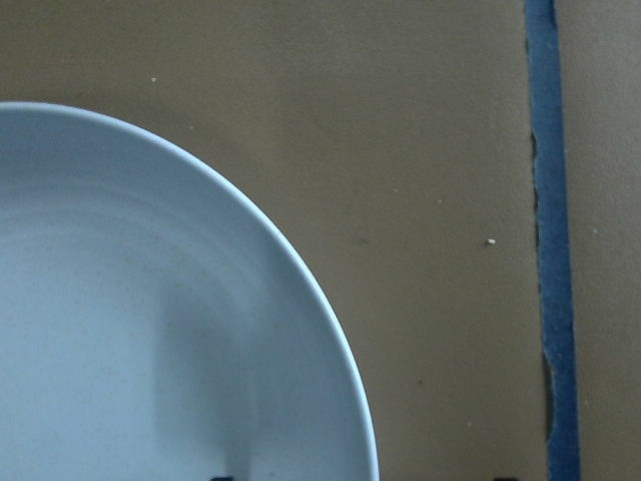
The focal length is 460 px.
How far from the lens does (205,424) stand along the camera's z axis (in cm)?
15.9

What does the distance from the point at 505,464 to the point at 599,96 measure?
0.412 feet

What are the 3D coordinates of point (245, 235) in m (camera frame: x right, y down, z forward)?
(-0.024, -0.001, 0.146)

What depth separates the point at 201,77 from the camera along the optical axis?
166 millimetres

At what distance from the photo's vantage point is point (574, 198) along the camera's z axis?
0.152 metres

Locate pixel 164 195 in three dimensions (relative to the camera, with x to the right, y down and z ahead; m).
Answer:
(-0.051, -0.014, 0.151)

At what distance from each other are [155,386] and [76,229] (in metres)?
0.061

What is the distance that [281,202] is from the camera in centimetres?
16.2

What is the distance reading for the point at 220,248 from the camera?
151 mm

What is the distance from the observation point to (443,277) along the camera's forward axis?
0.156 m

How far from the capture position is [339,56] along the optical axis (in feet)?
0.527

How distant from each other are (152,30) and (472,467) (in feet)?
0.621

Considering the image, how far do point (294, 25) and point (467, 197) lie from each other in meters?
0.085

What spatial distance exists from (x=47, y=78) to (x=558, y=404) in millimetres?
214

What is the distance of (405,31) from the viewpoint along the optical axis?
15.8 cm

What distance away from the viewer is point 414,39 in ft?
0.518

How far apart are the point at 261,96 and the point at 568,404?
5.77 inches

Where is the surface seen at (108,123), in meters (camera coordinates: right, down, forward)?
(-0.066, -0.036, 0.143)
